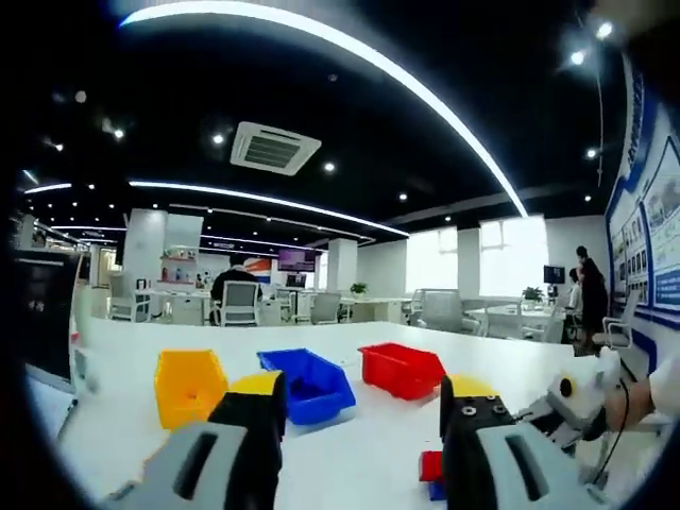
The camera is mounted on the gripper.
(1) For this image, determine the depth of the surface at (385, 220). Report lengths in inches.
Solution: About 212.0 inches.
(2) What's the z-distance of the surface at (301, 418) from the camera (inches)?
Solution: About 10.7 inches.
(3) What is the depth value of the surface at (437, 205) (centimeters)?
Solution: About 443.0 centimeters.
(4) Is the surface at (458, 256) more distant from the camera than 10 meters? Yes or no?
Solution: No.
